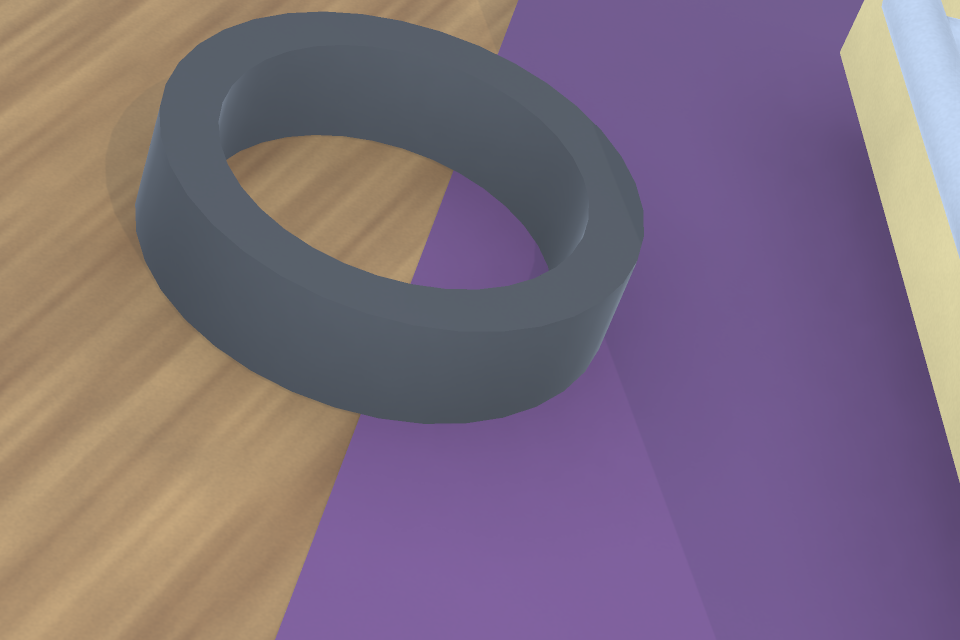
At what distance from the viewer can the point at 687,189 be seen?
21.11 inches

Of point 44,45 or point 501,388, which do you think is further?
point 44,45

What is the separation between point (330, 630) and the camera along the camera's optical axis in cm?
40.5

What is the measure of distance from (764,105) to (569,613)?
7.40 inches

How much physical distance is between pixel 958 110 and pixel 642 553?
0.328 ft

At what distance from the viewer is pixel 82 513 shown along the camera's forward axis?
41.0 centimetres

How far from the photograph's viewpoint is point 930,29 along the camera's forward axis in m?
0.431

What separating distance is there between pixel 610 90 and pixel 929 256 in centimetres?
9.9

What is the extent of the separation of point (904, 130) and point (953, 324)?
0.201 feet

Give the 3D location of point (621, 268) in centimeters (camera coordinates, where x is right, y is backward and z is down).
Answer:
(2.8, -46.6, -1.0)

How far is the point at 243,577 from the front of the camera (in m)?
0.410

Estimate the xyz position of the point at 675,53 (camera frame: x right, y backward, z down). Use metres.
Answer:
(0.047, -0.579, -0.065)

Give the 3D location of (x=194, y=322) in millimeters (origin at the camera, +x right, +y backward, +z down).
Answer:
(-54, -452, 0)

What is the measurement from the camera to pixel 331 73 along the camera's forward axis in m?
0.500

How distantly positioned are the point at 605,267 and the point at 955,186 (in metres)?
0.086

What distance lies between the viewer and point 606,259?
0.466 m

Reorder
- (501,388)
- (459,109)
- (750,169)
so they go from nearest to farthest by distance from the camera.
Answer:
(501,388)
(459,109)
(750,169)

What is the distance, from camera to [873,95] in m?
0.541

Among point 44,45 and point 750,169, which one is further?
point 750,169

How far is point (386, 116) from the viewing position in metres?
0.511

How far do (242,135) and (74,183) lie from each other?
39mm

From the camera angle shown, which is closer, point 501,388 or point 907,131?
point 501,388

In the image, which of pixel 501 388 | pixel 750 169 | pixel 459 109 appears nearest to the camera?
pixel 501 388
